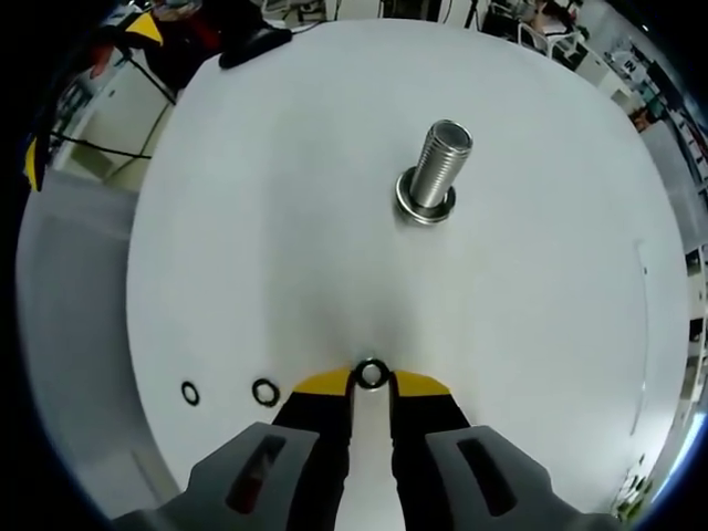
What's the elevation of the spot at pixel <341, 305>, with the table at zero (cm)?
Approximately 0.0 centimeters
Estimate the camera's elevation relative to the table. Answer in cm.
Approximately 13.2 centimeters
